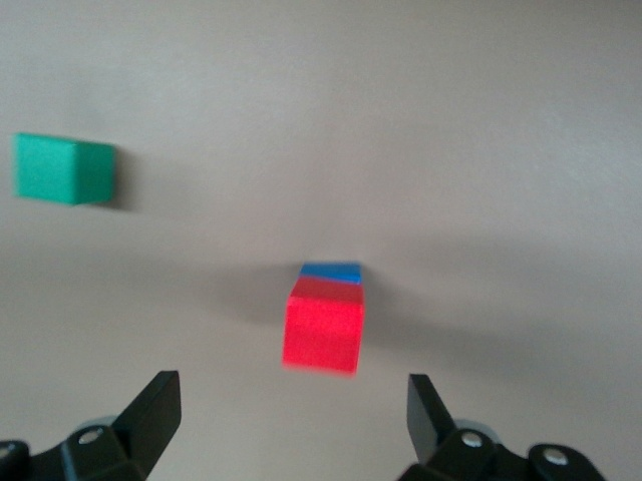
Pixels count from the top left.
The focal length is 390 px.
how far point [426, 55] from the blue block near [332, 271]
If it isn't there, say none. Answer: 18.8 centimeters
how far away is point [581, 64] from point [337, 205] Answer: 21.9 centimeters
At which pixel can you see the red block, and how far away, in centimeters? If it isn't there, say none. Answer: [323, 331], 25.5 centimeters
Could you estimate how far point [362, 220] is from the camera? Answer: 33.4 centimeters
